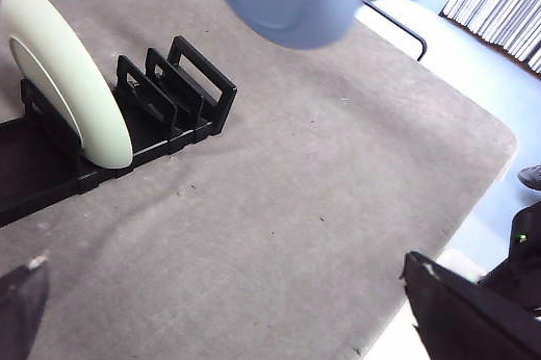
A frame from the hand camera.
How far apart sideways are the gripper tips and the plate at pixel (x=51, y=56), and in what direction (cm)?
left: 14.3
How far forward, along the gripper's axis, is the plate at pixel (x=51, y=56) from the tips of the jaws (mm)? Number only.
282
